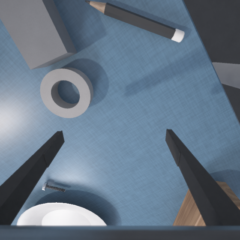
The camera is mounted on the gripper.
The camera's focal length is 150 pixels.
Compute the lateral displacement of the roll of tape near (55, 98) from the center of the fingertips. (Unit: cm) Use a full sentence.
In the left-right direction, the roll of tape near (55, 98) is displaced from the claw by 7.1 centimetres to the left.

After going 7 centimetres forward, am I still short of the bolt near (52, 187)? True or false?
False

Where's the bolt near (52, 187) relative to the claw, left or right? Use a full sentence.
In the photo, the bolt near (52, 187) is found to the left of the gripper.

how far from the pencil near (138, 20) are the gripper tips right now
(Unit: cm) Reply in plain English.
Straight-line range from the fingertips to the pencil near (138, 20): 11.4 centimetres.

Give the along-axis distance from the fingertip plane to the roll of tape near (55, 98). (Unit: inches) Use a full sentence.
The fingertips would draw even with the roll of tape near (55, 98) after a forward move of 1.9 inches.

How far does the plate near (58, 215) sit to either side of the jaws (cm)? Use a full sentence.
The side offset from the fingertips to the plate near (58, 215) works out to 10.4 centimetres to the left.

